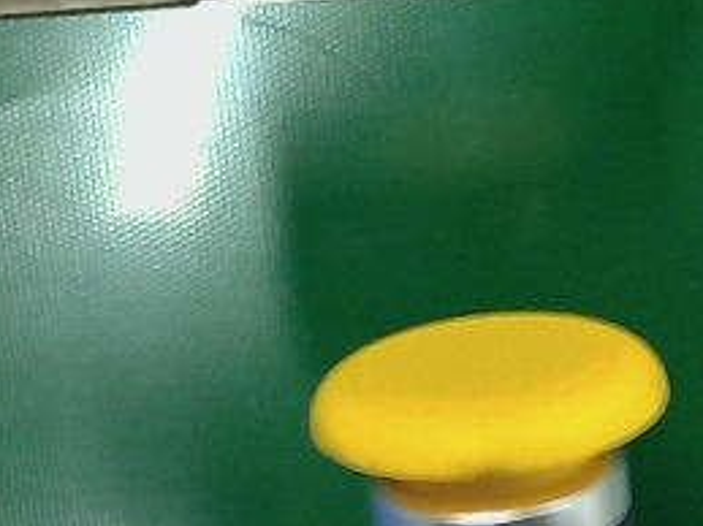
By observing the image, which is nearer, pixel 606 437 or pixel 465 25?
pixel 606 437

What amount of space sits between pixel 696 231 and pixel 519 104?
0.033 m

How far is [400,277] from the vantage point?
0.633 feet

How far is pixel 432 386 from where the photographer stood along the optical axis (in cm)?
14.5

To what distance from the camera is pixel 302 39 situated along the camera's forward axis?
18.5 cm

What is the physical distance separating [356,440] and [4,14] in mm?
87

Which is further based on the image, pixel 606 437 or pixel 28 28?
pixel 28 28

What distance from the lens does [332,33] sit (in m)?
0.184

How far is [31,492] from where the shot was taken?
20.6cm

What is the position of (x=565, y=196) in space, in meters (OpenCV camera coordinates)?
(0.032, -0.010, 0.188)

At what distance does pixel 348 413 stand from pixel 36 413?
75 millimetres

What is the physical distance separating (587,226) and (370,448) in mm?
64

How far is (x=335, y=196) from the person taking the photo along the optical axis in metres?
0.190

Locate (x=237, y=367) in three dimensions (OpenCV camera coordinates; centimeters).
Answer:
(-1.7, 1.6, 19.9)

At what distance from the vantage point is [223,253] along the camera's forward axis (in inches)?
7.63

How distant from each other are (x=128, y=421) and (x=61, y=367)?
0.013 meters

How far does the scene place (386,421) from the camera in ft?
0.462

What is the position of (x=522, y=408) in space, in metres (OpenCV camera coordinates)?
(0.019, 0.016, 0.138)

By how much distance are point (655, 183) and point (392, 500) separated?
0.071 metres

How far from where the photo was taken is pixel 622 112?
0.604ft

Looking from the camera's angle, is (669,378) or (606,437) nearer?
(606,437)
